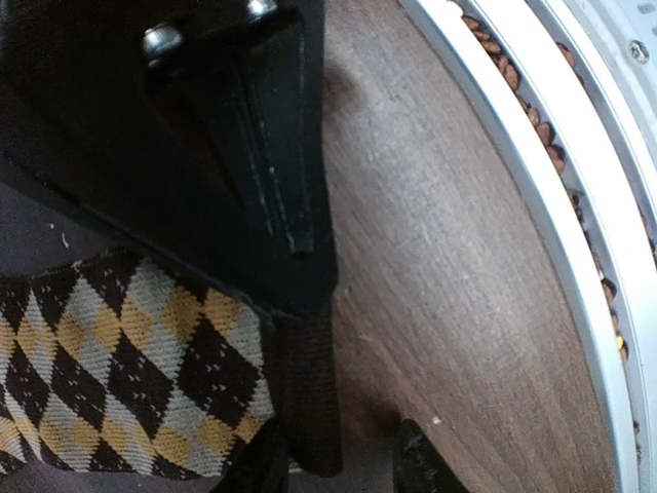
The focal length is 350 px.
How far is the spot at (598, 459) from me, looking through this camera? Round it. roughly 4 in
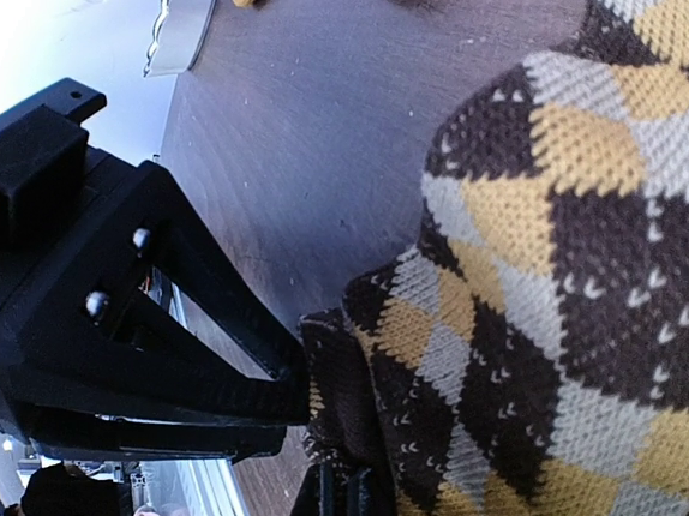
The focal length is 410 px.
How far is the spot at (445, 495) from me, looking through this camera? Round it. roughly 3 in
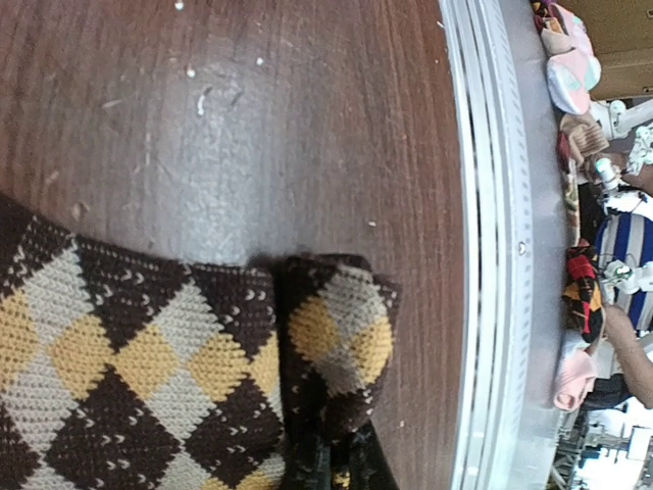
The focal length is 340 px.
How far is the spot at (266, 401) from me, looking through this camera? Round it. roughly 3 in
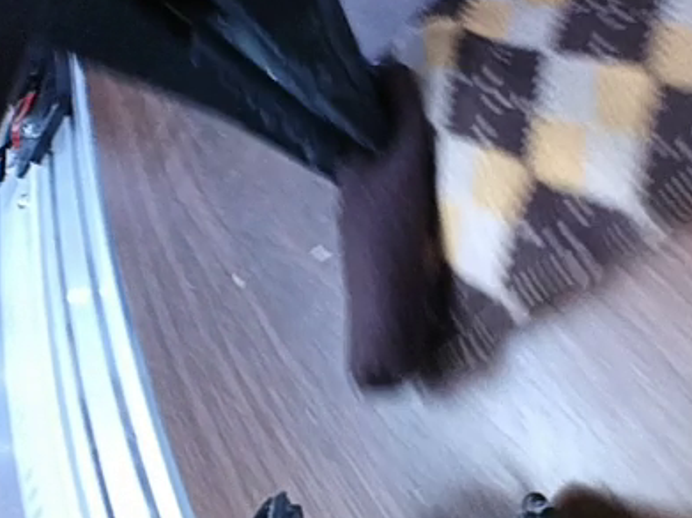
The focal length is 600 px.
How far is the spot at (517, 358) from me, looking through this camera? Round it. roughly 4 in
